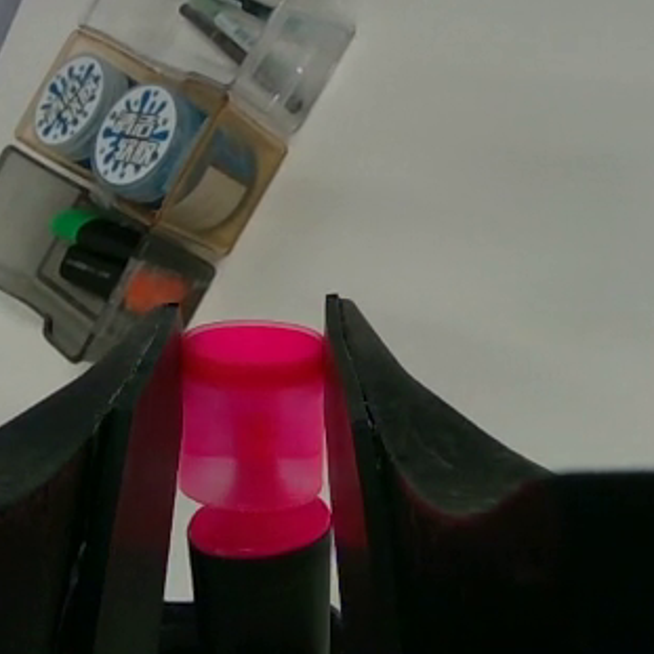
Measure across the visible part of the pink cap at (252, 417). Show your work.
Physical size ~ 3.4 cm
Opposite edges: (251, 510), (254, 323)
Size in pixels = sqrt((254 - 251)**2 + (510 - 323)**2) = 187 px
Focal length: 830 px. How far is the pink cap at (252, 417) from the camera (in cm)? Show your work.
Distance = focal length * physical size / size in pixels = 830 * 3.4 / 187 = 15.1 cm
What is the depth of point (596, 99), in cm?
38.2
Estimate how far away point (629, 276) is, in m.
0.346
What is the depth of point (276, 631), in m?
0.167
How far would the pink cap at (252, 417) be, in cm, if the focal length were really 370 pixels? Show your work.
Distance = focal length * physical size / size in pixels = 370 * 3.4 / 187 = 6.7 cm
